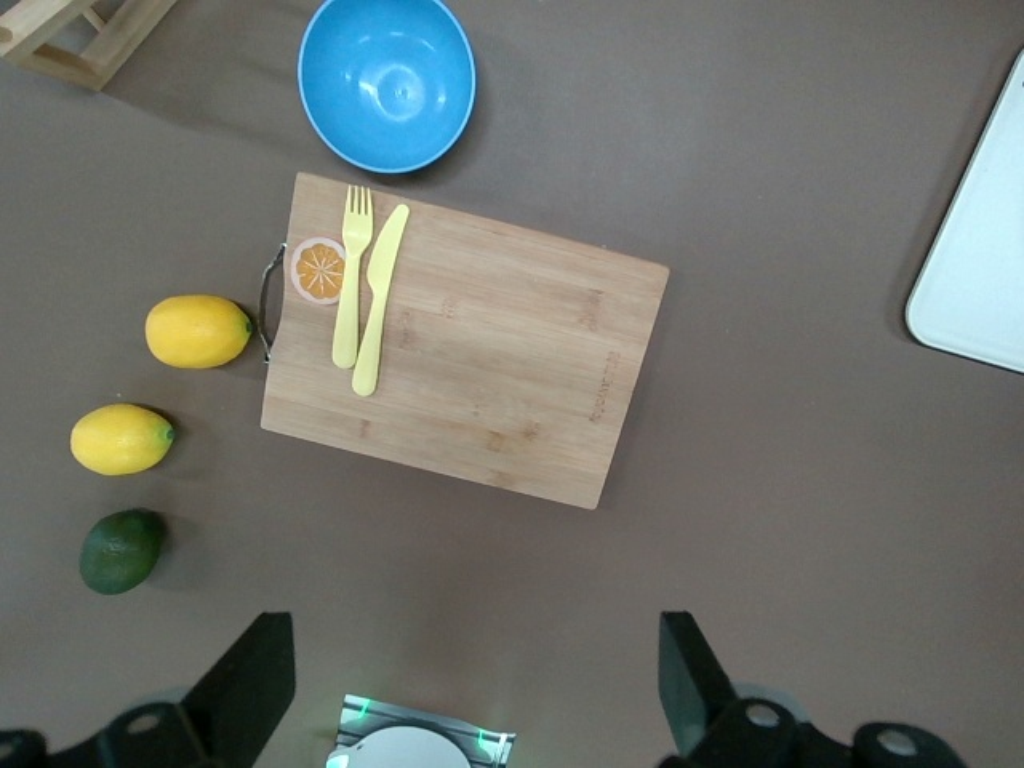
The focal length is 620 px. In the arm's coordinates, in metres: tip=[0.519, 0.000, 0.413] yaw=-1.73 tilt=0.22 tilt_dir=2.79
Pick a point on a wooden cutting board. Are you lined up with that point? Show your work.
Wooden cutting board: at (517, 328)
Going straight down, the gripper lands at: (523, 325)
Gap right in the image ≈ -0.006 m
Gap up in the image ≈ -0.003 m
Image right, in the arm's axes = (cos(yaw), sin(yaw)) = (cos(-1.73), sin(-1.73)) = (-0.159, -0.987)
Image up, in the arm's axes = (-sin(yaw), cos(yaw)) = (0.987, -0.159)
Move = gap right * image right + gap up * image up = -0.006 * (-0.159, -0.987) + (-0.003) * (0.987, -0.159) = (-0.002, 0.006) m
Target = tip + move = (0.519, 0.000) + (-0.002, 0.006) = (0.517, 0.006) m
Distance to move = sqrt((-0.002)^2 + 0.006^2) = 0.006 m
Lined up (within 0.02 m)? 0.006 < 0.02, so yes
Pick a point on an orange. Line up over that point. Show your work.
Orange: at (317, 260)
Going straight down, the gripper lands at: (523, 325)
Gap right in the image ≈ -0.178 m
Gap up in the image ≈ 0.062 m
Image right, in the arm's axes = (cos(yaw), sin(yaw)) = (cos(-1.73), sin(-1.73)) = (-0.159, -0.987)
Image up, in the arm's axes = (-sin(yaw), cos(yaw)) = (0.987, -0.159)
Move = gap right * image right + gap up * image up = -0.178 * (-0.159, -0.987) + 0.062 * (0.987, -0.159) = (0.089, 0.166) m
Target = tip + move = (0.519, 0.000) + (0.089, 0.166) = (0.608, 0.166) m
Distance to move = sqrt(0.089^2 + 0.166^2) = 0.188 m
Lined up before moving (within 0.02 m)? 0.188 >= 0.02, so no
